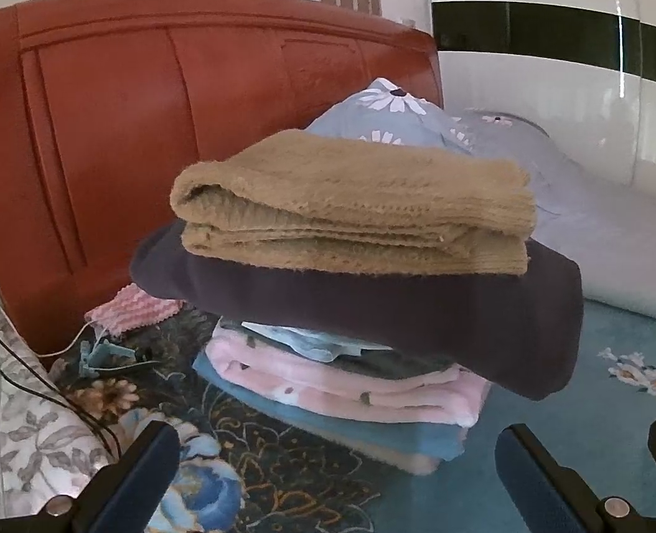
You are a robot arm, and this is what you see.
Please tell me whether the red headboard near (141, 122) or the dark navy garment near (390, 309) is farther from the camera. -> The red headboard.
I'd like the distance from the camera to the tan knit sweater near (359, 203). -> 23 cm.
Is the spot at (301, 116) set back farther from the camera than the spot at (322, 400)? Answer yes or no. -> Yes.
